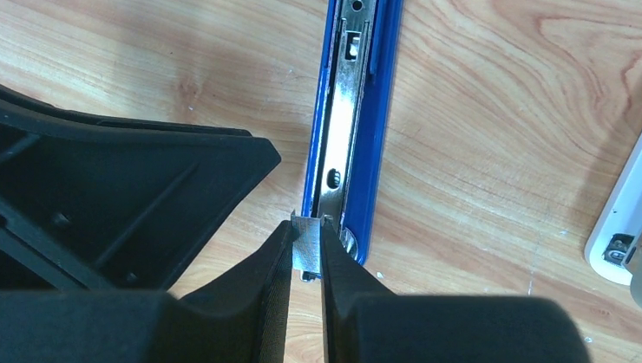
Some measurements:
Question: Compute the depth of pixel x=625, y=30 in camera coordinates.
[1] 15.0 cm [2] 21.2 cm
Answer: [1] 15.0 cm

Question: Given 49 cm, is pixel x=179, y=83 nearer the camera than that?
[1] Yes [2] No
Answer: [1] Yes

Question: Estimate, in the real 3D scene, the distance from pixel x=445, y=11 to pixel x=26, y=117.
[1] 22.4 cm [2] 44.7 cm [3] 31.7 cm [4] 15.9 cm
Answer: [4] 15.9 cm

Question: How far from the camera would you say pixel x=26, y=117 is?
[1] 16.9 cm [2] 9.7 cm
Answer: [2] 9.7 cm

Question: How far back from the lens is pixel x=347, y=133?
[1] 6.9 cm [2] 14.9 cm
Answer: [2] 14.9 cm

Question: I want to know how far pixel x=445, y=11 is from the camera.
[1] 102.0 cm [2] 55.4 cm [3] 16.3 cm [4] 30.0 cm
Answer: [3] 16.3 cm

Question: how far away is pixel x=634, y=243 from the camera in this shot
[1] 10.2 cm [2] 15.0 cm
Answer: [2] 15.0 cm

